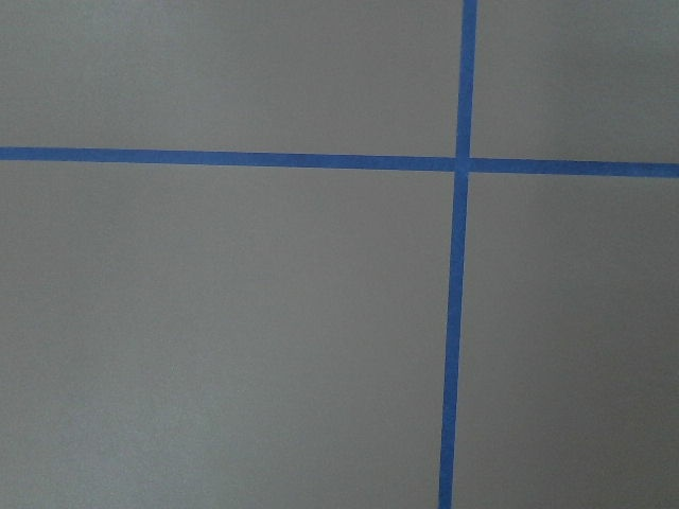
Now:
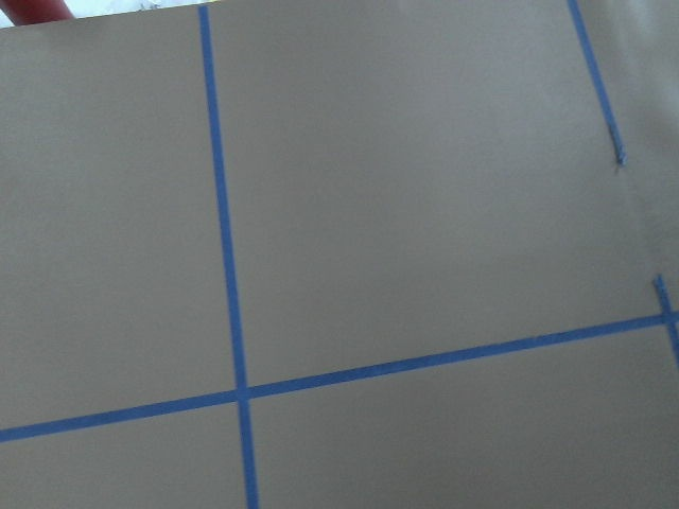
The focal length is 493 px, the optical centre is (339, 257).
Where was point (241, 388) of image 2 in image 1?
[461, 158]
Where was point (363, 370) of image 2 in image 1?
[617, 166]
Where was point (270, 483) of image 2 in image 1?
[475, 269]
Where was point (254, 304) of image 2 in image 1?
[496, 56]
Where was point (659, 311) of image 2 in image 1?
out of view
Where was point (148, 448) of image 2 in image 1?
[344, 202]
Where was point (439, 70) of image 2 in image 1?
out of view
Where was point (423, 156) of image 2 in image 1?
out of view
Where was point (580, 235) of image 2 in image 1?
out of view
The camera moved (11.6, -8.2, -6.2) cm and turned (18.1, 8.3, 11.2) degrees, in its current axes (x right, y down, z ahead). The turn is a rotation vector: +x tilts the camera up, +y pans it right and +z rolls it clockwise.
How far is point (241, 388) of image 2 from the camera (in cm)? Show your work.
Same point in image 1: (461, 158)
Lens distortion: small
Corrected for the turn = (461, 158) rotated by (-18.1, -8.3, -11.2) degrees = (380, 301)
Shift in x = 380 - 241 = 139 px
Pixels from centre = 380 - 339 = 41 px
Depth = (focal length · move right - pixels from centre · move ahead) / shift = (493 · 11.6 - 41 · (-6.2)) / 139 = (5718.8 - (-254.2)) / 139 = 5973 / 139 = 43.0 cm
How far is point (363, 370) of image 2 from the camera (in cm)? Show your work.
Same point in image 1: (617, 166)
Lens distortion: small
Corrected for the turn = (617, 166) rotated by (-18.1, -8.3, -11.2) degrees = (519, 282)
Shift in x = 519 - 363 = 156 px
Pixels from centre = 519 - 339 = 180 px
Depth = (focal length · move right - pixels from centre · move ahead) / shift = (493 · 11.6 - 180 · (-6.2)) / 156 = (5718.8 - (-1116)) / 156 = 6834.8 / 156 = 43.8 cm
